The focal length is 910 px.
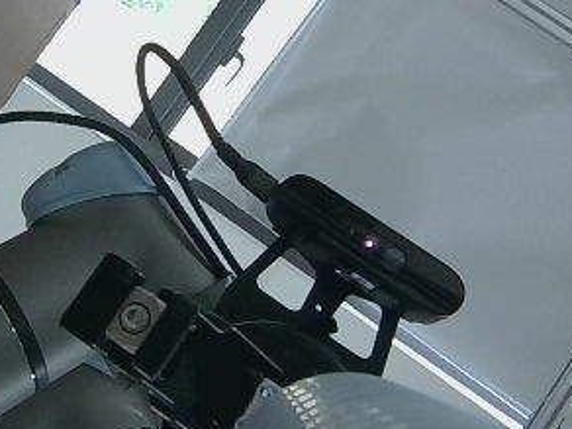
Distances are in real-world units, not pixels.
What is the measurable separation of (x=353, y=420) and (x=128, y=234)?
0.35 m

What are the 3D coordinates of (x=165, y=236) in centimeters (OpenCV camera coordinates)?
(-6.8, 1.3, 51.8)

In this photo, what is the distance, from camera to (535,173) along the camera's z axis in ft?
9.20

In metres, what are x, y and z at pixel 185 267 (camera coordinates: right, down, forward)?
(-0.056, 0.030, 0.512)

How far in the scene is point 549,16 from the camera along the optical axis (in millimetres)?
1415

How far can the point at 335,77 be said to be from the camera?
2.77 m

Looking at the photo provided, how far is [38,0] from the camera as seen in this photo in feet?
3.79

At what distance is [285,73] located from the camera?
2.76 meters

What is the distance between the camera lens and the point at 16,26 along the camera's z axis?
1145mm

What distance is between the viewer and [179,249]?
0.52m

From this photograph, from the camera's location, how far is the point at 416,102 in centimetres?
278.1

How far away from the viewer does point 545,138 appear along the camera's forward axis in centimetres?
280.9

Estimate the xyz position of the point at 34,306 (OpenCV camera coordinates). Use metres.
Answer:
(-0.130, 0.048, 0.465)
